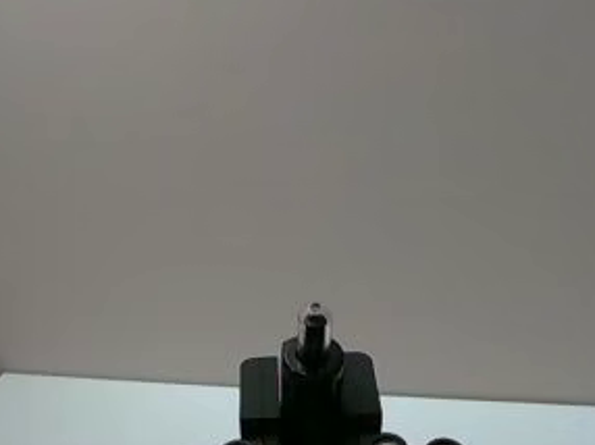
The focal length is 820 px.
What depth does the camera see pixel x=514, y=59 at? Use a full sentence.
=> From where the picture was taken, pixel x=514, y=59 is about 0.477 meters away.
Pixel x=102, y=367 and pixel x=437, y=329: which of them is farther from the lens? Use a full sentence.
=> Looking at pixel x=102, y=367 and pixel x=437, y=329, the one further back is pixel x=102, y=367.
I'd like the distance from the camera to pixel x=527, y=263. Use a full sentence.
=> The range from the camera to pixel x=527, y=263 is 0.565 meters.
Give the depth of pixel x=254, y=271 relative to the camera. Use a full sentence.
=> The picture puts pixel x=254, y=271 at a depth of 0.692 meters.
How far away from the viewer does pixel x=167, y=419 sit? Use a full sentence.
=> Pixel x=167, y=419 is at a depth of 0.792 meters.
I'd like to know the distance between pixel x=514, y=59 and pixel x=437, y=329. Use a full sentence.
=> The distance separating pixel x=514, y=59 and pixel x=437, y=329 is roughly 0.243 meters.
